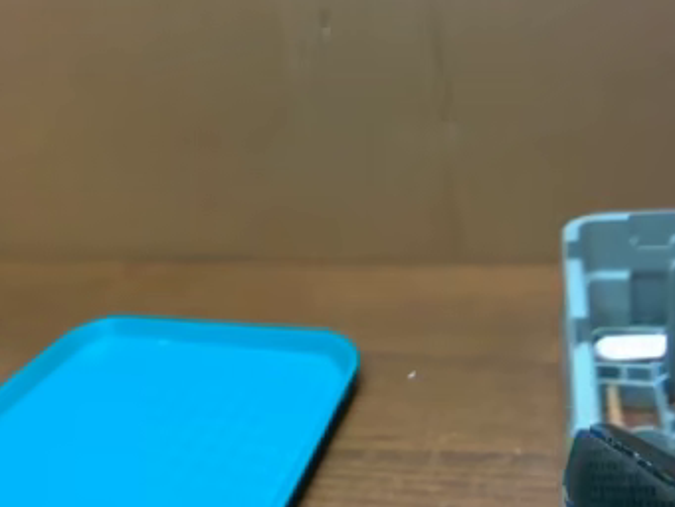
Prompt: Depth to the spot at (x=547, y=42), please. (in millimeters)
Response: Roughly 540 mm.

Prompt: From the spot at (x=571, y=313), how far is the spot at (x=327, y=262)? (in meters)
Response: About 0.375 m, straight-line.

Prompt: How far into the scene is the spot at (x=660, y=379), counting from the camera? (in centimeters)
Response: About 42.7 cm from the camera.

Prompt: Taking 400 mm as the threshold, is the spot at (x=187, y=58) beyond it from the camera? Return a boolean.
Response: true

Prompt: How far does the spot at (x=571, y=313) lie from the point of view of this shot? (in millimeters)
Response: Depth: 356 mm.

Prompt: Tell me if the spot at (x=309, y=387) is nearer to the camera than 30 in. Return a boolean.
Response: true

